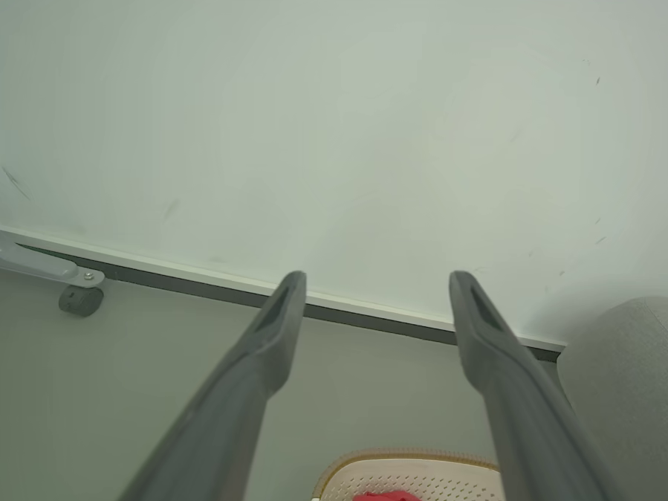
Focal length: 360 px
The z-distance from the camera to point (485, 217) is six hundred twenty-nine millimetres.
Point (371, 122) lies at a distance from point (485, 217) of about two hundred sixty-five millimetres.
From where the picture was taken, point (285, 191) is about six hundred thirty-two millimetres away.
The range from the camera to point (368, 131) is five hundred sixty-eight millimetres.
